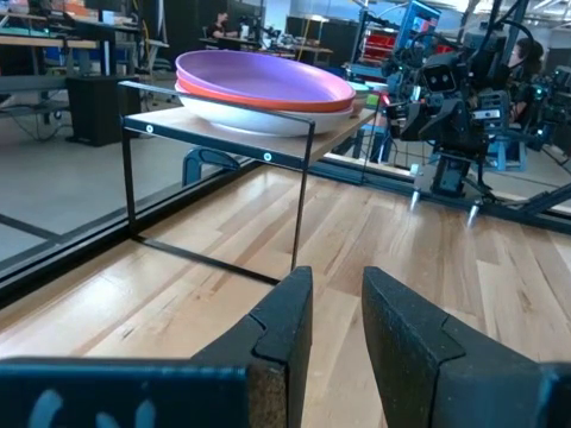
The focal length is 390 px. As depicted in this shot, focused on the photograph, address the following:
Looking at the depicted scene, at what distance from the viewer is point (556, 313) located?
422 mm

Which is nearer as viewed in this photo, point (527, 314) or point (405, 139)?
point (527, 314)

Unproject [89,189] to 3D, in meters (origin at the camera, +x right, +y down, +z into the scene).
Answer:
(-1.353, -0.169, 2.741)

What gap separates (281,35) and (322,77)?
4.231 meters

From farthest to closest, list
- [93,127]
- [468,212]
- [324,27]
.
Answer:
[324,27] > [93,127] > [468,212]

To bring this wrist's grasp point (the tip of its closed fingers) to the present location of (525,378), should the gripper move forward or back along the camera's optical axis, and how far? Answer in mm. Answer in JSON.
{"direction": "back", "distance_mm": 70}

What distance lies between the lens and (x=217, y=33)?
4.385 meters

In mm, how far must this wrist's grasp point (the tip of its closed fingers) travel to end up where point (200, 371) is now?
77

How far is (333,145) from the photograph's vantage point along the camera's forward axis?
0.434 metres

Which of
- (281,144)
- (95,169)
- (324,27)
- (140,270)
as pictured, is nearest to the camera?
(281,144)

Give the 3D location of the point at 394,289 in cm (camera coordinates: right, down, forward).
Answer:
(2.5, 1.7, 8.7)

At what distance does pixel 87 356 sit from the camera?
0.992 feet

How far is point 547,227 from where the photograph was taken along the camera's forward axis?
664 mm

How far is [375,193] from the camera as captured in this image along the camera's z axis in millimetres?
731

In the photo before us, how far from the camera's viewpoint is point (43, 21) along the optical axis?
3490 mm

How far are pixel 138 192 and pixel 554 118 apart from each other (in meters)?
2.501

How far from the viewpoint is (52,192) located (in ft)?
8.614

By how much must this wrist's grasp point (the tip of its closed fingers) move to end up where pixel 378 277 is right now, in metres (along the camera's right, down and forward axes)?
(0.007, -0.004, -0.014)

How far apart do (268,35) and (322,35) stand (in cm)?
62.6

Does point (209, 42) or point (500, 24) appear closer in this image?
point (500, 24)

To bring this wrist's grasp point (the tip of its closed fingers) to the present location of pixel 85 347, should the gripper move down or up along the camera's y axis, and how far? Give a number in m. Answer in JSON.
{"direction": "down", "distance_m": 0.086}

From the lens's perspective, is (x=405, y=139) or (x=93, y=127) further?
(x=93, y=127)

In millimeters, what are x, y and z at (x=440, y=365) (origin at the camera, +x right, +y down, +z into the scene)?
(24, 23, 57)

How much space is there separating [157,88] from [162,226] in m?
0.195

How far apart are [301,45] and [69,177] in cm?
273.6

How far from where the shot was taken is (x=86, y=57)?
3975 mm
